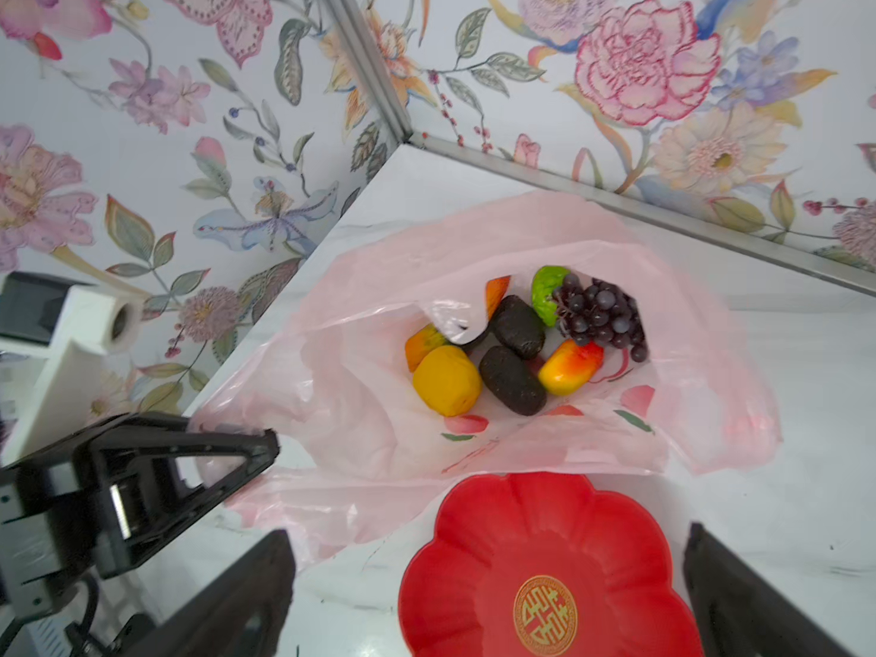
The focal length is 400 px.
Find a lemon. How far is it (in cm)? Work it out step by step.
Position in the image: (446, 378)
Edge pixels: (427, 355), (469, 409)
Apparent span = √((469 - 427)² + (409 - 355)²) = 68 px
Actual span ≈ 7.4 cm
Distance = focal length × actual span / apparent span = 400 × 7.4 / 68 = 43.5 cm
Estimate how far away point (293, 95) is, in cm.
59.0
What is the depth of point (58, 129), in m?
0.428
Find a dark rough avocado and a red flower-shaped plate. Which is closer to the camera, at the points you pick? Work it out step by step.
Dark rough avocado: at (517, 326), depth ≈ 46.0 cm
Red flower-shaped plate: at (541, 608), depth ≈ 37.9 cm
Comparison: 37.9 < 46.0
Answer: red flower-shaped plate
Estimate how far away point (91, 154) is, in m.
0.455
